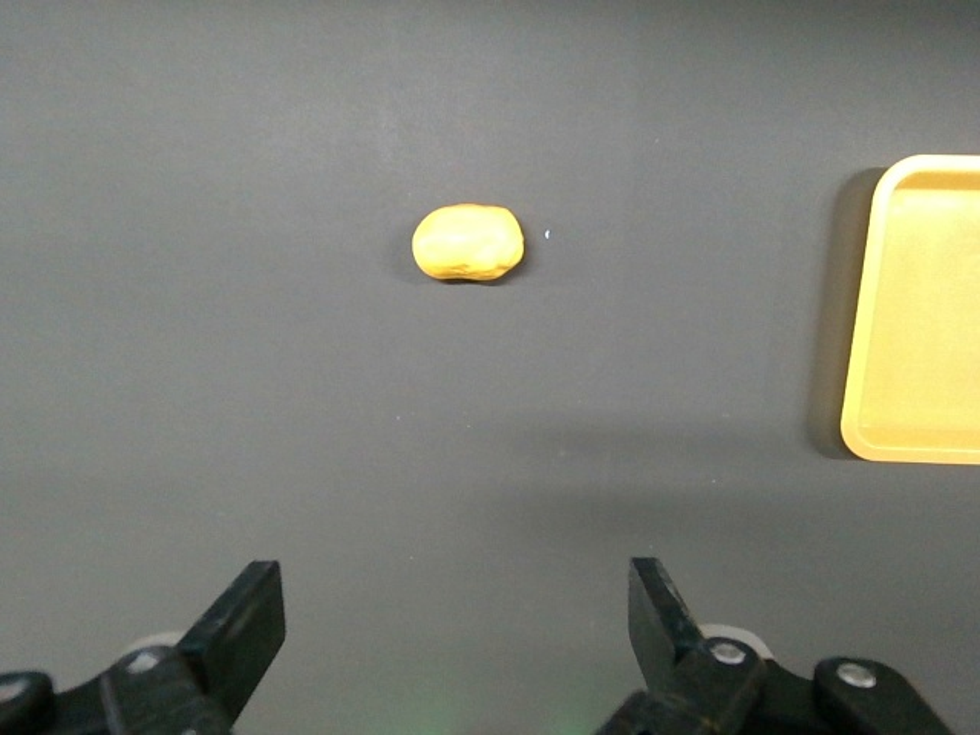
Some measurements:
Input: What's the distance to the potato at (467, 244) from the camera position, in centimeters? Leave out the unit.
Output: 48.6
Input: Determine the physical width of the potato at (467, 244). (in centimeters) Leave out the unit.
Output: 6.3
